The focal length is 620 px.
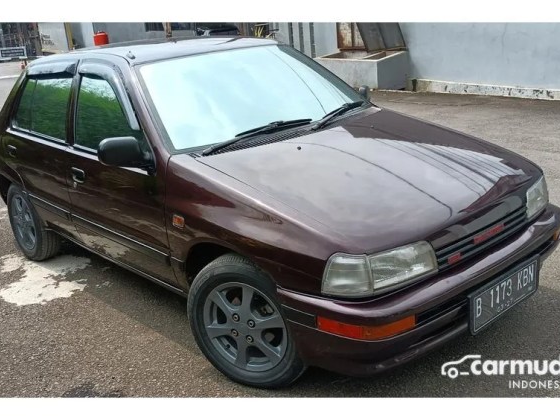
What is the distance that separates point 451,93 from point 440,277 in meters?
9.05

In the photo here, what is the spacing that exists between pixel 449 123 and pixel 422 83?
3244 mm

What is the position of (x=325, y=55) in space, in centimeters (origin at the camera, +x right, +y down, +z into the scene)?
(100, -339, 1357)

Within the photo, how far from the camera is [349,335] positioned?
2501mm

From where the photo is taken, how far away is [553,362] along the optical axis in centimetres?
301

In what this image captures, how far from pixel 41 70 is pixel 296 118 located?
2.10 metres

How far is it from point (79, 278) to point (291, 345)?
89.9 inches

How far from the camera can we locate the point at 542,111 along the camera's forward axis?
881 centimetres

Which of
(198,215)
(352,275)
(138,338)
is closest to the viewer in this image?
(352,275)

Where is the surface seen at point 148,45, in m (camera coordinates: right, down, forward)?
(-0.85, -1.07, 3.99)

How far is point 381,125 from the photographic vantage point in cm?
362

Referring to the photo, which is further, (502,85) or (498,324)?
(502,85)

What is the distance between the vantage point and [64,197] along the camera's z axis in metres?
4.04

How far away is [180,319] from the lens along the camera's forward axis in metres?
3.73

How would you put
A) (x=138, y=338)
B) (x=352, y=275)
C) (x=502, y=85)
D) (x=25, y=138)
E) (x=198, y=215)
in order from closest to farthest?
(x=352, y=275) < (x=198, y=215) < (x=138, y=338) < (x=25, y=138) < (x=502, y=85)

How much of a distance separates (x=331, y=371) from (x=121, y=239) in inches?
58.6

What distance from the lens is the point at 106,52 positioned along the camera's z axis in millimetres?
3888

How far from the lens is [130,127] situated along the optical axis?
3412 mm

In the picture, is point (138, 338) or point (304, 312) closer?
point (304, 312)

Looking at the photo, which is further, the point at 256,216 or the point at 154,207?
the point at 154,207

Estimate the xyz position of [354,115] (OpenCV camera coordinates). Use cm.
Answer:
(46, -58, 380)

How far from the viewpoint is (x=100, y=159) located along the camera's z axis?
326cm

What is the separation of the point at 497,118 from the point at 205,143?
21.1 feet
